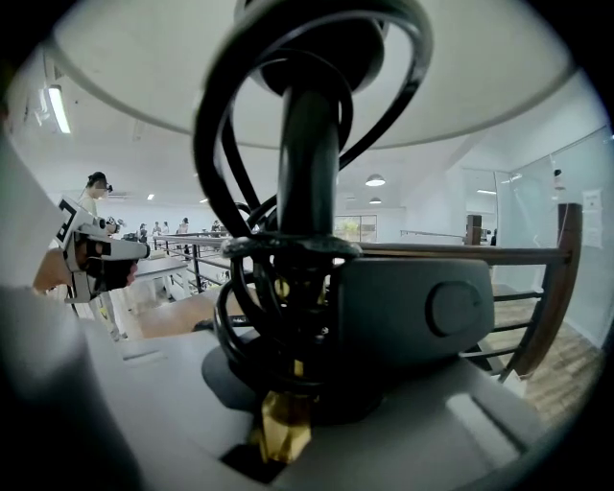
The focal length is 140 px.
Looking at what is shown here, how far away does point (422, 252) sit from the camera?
47.3 cm

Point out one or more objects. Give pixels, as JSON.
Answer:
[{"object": "black stem", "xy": [308, 144]}]

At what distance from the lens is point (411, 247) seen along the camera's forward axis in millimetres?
498
